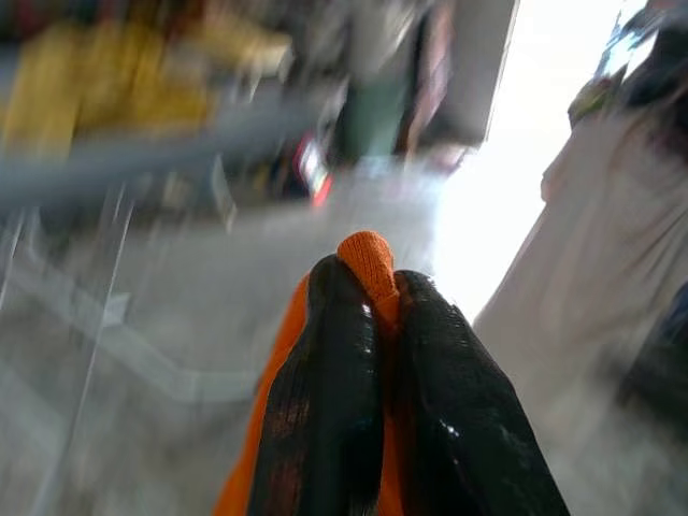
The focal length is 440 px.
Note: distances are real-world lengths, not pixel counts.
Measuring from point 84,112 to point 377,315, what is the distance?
1.884 ft

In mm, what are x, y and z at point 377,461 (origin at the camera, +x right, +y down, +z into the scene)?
(4, 28, 60)

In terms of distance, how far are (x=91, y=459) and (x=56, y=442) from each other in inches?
5.50

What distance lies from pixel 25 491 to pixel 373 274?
3.661 feet

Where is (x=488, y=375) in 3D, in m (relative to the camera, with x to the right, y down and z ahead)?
(0.020, 0.017, 0.062)

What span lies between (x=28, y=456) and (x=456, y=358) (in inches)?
46.39

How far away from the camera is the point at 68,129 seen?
1.634 feet

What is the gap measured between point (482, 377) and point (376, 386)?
15mm

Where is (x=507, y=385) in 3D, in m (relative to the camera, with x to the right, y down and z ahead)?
(0.024, 0.019, 0.063)

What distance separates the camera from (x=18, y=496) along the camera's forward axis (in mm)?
861

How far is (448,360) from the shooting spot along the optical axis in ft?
0.21

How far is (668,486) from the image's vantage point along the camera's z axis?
1.02 metres

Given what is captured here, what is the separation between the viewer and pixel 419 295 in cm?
7.6

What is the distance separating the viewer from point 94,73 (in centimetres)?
51.6

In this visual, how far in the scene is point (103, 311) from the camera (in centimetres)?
79.4

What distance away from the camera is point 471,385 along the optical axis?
0.06m

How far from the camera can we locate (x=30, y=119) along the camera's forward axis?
0.49 meters

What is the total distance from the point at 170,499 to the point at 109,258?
0.50 meters
